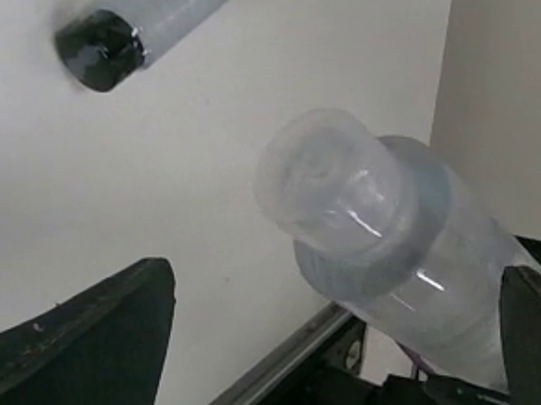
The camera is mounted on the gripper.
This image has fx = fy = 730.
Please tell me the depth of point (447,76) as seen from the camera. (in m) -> about 0.837 metres
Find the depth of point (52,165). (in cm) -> about 33.4 centimetres
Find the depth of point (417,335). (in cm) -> about 17.6 centimetres
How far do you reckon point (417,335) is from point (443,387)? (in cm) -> about 3.4 centimetres
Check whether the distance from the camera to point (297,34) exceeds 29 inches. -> nope
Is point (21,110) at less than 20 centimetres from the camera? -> nope
